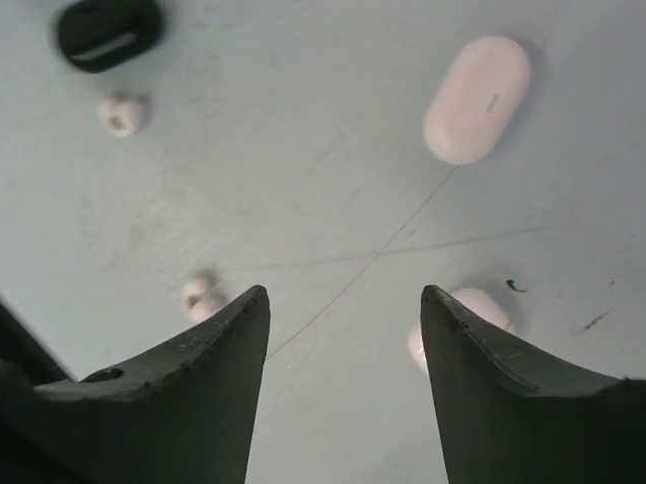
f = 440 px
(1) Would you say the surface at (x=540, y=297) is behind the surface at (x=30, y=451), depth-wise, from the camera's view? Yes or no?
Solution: Yes.
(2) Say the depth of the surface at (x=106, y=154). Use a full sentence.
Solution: The camera is separated from the surface at (x=106, y=154) by 0.280 metres.
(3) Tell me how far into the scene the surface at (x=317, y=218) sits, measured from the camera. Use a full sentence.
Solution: The surface at (x=317, y=218) is at a depth of 0.257 metres.
